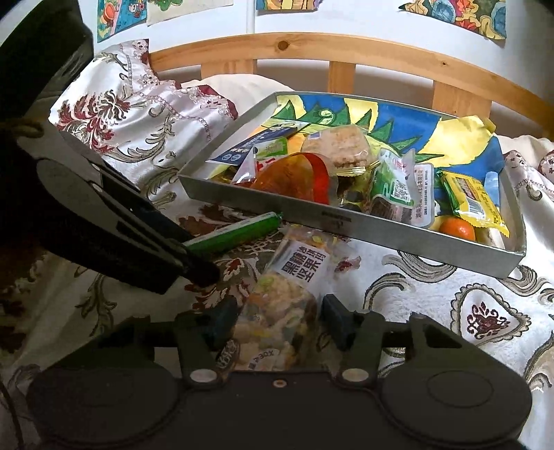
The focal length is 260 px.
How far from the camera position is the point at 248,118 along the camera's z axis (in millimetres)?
357

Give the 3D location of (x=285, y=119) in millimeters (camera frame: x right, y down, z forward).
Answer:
(9, -189, 381)

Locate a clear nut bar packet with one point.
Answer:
(294,287)

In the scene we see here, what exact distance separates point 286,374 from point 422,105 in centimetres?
48.4

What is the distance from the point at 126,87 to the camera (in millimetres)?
343

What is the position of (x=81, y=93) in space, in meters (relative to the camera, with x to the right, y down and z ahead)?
(-0.342, -0.250, 0.294)

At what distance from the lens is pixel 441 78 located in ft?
1.01

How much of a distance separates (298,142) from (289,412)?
0.33 m

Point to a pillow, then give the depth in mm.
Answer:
(132, 114), 322 mm

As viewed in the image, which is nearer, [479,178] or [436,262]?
[436,262]

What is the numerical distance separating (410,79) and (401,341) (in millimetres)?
450

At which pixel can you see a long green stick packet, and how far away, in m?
(235,232), 0.200 m

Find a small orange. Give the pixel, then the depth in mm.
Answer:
(457,228), 168 mm

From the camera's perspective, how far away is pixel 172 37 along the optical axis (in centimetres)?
44.6

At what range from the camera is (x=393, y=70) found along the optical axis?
336mm

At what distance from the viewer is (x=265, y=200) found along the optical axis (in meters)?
0.23

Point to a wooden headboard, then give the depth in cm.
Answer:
[312, 52], 35.9 cm

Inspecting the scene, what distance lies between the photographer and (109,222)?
0.09m

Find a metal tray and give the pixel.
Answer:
[346,222]

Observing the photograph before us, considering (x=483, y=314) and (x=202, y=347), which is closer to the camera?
(x=202, y=347)

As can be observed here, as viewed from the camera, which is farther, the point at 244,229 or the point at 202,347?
the point at 244,229

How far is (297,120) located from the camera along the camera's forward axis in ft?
1.22

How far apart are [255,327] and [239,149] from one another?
0.753ft
